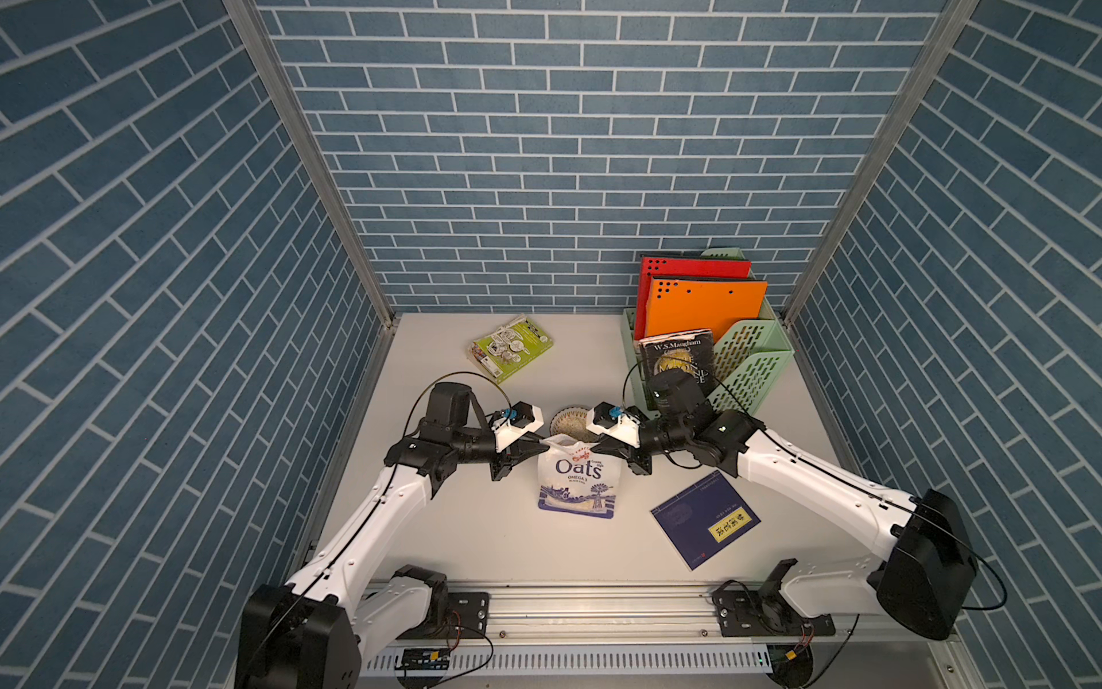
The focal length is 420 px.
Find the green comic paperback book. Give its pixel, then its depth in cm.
(499, 352), 110.6 cm
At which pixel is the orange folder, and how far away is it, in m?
(673, 305), 0.904 m
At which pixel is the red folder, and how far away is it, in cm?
(651, 268), 93.6 cm
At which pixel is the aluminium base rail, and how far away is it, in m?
(526, 617), 0.764 m
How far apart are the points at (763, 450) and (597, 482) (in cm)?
32.8
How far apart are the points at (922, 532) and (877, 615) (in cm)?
12.4
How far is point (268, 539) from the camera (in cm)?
78.8
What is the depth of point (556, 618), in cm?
75.5
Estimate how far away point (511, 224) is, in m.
1.036
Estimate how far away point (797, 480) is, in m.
0.500
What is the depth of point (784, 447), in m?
0.534
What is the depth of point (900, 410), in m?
0.856
